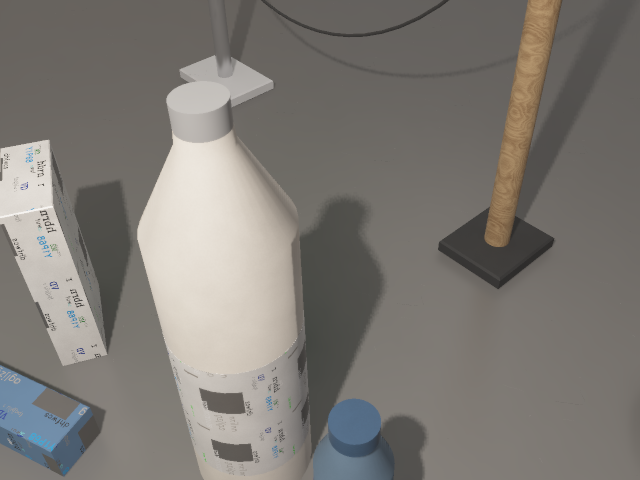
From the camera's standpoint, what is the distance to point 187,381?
0.418m

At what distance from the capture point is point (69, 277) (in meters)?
0.539

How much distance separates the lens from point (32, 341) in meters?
0.621

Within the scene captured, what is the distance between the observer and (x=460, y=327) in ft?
2.041

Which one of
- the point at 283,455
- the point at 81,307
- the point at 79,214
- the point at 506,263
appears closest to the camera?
the point at 283,455

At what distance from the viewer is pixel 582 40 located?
102.7 centimetres

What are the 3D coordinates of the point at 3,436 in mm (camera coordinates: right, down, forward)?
(-242, 150, 528)

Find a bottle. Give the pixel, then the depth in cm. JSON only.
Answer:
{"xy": [229, 294], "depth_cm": 35.5}

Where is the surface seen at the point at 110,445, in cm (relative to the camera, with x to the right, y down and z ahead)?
(-16.4, 16.1, 54.1)

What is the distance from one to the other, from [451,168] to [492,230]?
151mm

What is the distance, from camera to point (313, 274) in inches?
26.62

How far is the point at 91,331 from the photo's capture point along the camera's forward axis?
0.583 metres

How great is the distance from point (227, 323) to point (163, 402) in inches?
9.18

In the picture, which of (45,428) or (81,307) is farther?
(81,307)

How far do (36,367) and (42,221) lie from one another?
166 mm

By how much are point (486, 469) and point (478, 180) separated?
359 millimetres

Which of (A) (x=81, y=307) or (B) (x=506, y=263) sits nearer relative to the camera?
(A) (x=81, y=307)

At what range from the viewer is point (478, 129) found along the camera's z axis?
2.814 feet
